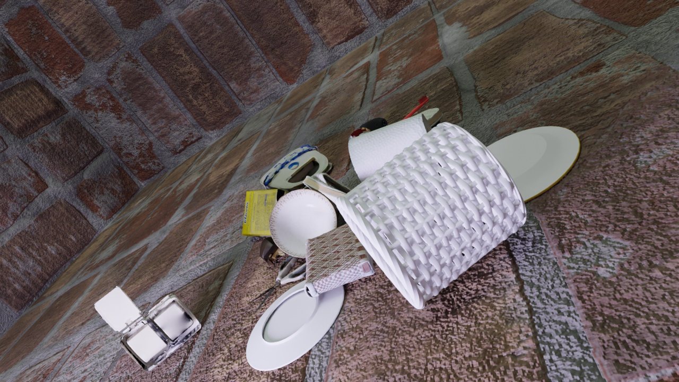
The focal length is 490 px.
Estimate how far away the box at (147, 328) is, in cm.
104.9
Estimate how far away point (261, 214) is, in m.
1.22
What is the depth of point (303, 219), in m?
1.00
